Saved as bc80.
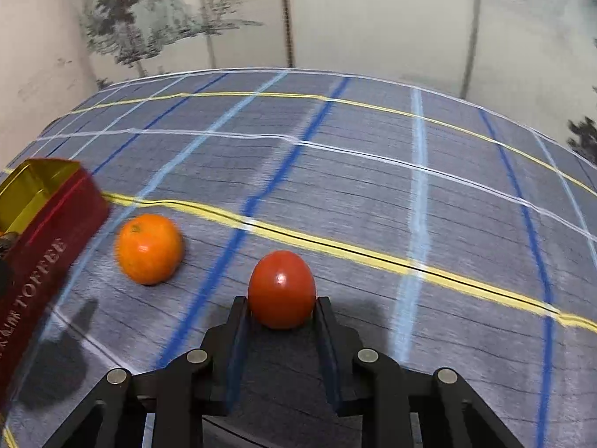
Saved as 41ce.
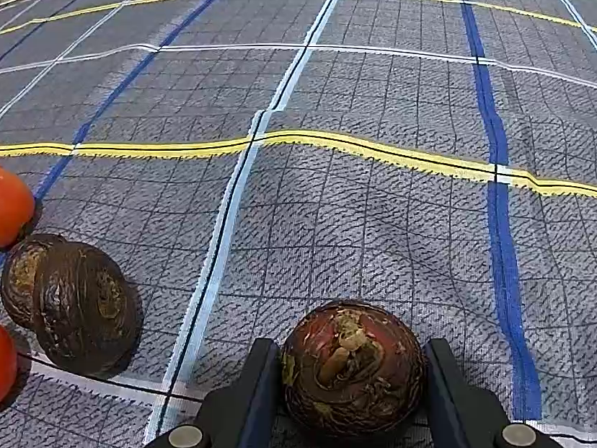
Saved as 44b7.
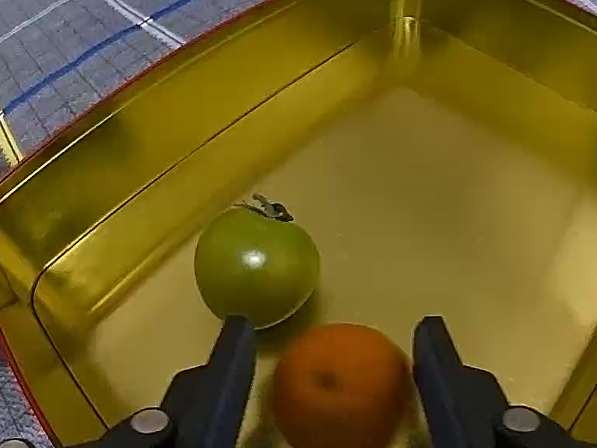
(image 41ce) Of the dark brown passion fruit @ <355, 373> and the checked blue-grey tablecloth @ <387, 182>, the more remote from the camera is the checked blue-grey tablecloth.
